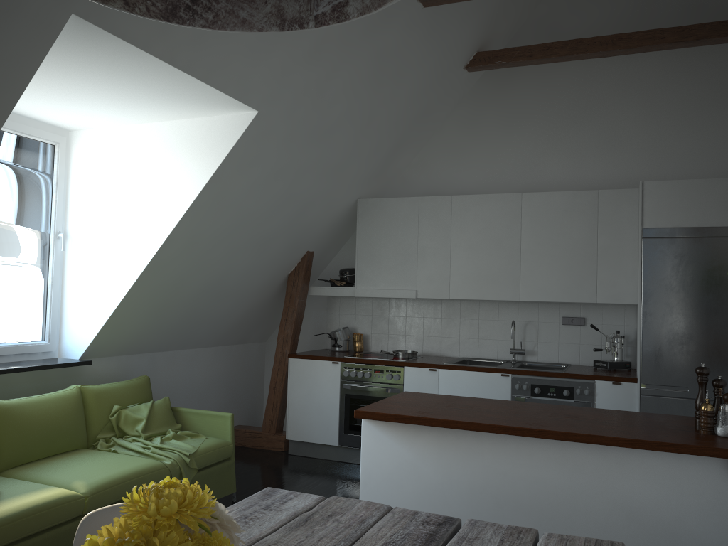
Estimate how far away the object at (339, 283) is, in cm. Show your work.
Edge pixels: (320, 280), (354, 285)
True span ≈ 33.2 cm
Span in the image = √((354 − 320)² + (285 − 280)²) = 34 px
Focal length ≈ 630 px
Distance from the camera = focal length × true span / span in the image = 630 × 33.2 / 34 = 615.2 cm
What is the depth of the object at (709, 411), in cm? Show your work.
Edge pixels: (717, 394), (709, 434)
True span ≈ 17.1 cm
Span in the image = √((717 − 709)² + (434 − 394)²) = 41 px
Distance from the camera = focal length × true span / span in the image = 630 × 17.1 / 41 = 262.8 cm
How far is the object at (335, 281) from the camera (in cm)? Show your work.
Edge pixels: (318, 280), (354, 284)
True span ≈ 35.8 cm
Span in the image = √((354 − 318)² + (284 − 280)²) = 36 px
Distance from the camera = focal length × true span / span in the image = 630 × 35.8 / 36 = 626.5 cm
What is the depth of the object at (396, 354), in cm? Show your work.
Edge pixels: (380, 352), (417, 352)
True span ≈ 34.3 cm
Span in the image = 417 − 380 = 37 px
Distance from the camera = focal length × true span / span in the image = 630 × 34.3 / 37 = 584.0 cm
